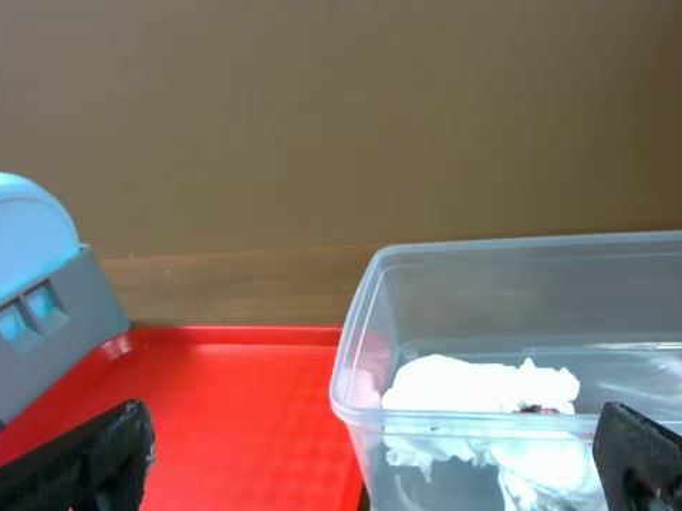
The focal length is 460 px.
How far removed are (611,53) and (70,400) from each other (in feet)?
2.116

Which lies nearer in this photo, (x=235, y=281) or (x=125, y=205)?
(x=235, y=281)

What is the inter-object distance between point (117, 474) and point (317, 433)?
0.268m

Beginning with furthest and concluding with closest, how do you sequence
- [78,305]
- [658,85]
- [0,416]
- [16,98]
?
1. [16,98]
2. [658,85]
3. [78,305]
4. [0,416]

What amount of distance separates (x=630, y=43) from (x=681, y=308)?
0.313m

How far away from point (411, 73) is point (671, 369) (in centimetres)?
40.1

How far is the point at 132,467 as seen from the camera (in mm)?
90

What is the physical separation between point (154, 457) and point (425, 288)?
0.238 m

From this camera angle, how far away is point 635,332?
1.159 ft

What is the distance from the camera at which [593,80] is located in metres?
0.502

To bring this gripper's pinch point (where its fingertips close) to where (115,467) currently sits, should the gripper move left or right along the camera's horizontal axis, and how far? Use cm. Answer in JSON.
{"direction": "left", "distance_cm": 4.7}

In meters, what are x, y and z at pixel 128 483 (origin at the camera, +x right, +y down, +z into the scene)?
(-0.040, 0.043, 0.089)

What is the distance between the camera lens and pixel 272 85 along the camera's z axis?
1.882ft

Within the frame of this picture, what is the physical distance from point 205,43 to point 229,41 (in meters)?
0.031

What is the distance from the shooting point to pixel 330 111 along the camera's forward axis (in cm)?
57.5

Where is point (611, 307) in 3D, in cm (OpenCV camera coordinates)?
(21.3, 4.1, 34.7)

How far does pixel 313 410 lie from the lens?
35.7 cm

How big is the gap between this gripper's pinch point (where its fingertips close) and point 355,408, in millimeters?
127

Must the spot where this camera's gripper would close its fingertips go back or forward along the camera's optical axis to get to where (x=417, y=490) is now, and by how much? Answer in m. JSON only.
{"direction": "forward", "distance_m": 0.136}

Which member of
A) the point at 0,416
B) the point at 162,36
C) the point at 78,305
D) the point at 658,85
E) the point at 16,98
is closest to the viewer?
the point at 0,416

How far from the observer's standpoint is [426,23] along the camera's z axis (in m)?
0.509

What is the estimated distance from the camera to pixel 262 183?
635mm

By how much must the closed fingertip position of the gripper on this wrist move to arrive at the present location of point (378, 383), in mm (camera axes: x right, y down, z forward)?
(20, 53, 220)

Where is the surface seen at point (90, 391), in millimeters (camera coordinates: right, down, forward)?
(-225, 122, 429)

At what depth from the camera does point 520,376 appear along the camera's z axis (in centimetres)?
31.1

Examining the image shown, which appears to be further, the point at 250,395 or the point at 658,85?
the point at 658,85

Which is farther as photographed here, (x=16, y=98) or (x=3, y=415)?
(x=16, y=98)
